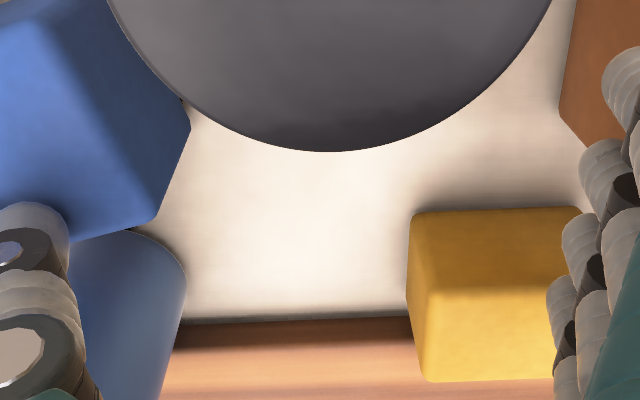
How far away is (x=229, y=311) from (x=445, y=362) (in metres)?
0.104

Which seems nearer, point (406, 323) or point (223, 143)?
point (223, 143)

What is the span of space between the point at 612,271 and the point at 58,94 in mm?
126

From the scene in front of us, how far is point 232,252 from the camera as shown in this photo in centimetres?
23.3

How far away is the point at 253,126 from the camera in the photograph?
0.067 meters

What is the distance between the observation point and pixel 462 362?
0.200 meters

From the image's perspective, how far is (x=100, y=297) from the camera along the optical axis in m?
0.190

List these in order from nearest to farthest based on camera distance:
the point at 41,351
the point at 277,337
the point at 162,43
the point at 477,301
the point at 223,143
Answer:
1. the point at 162,43
2. the point at 41,351
3. the point at 477,301
4. the point at 223,143
5. the point at 277,337

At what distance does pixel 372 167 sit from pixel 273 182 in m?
0.039

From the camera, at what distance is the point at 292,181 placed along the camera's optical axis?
213 millimetres

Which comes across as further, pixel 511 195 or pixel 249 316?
pixel 249 316

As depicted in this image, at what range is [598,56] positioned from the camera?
16.1cm

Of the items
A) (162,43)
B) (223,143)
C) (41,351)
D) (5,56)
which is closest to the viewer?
(162,43)

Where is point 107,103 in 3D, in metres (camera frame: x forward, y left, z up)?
(0.138, 0.054, 0.025)

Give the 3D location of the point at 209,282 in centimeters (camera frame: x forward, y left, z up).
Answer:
(24.3, 5.0, -3.7)

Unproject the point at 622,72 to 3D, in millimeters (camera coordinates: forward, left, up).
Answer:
(116, -65, 27)

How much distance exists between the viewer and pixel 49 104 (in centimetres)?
12.9

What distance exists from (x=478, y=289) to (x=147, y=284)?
12.2 cm

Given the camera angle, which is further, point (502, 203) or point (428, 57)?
point (502, 203)

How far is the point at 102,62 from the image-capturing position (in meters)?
0.141

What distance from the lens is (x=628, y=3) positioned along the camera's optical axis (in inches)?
5.62

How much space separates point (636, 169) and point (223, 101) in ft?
0.238

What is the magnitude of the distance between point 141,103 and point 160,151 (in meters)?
0.015
